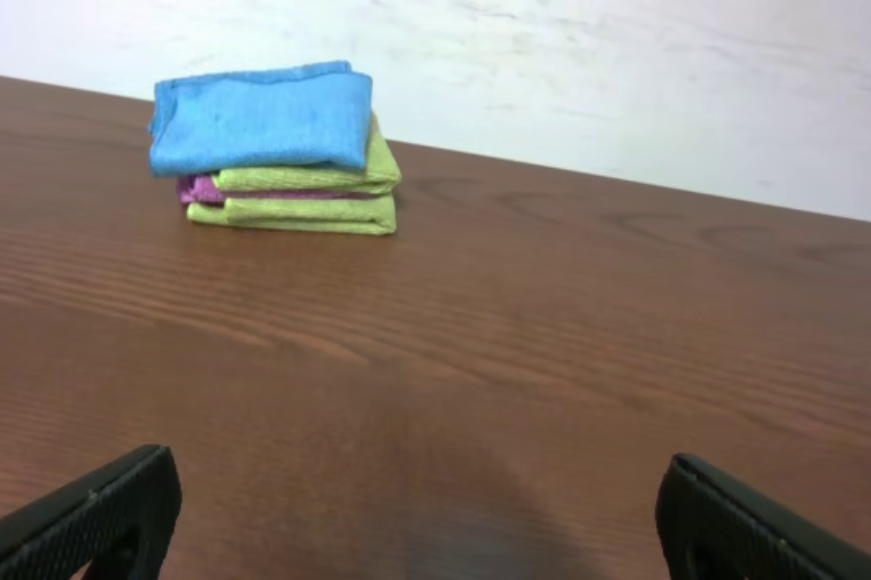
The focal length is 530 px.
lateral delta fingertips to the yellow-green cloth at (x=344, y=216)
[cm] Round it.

6 centimetres to the left or so.

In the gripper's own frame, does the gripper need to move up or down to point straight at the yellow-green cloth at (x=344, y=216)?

To aim directly at the yellow-green cloth at (x=344, y=216), the end effector must shift, in its own frame, down.

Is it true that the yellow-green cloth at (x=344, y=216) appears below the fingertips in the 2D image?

No.

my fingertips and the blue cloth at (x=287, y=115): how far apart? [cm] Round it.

The fingertips are 37 centimetres from the blue cloth at (x=287, y=115).

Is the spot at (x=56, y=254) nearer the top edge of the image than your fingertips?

Yes.

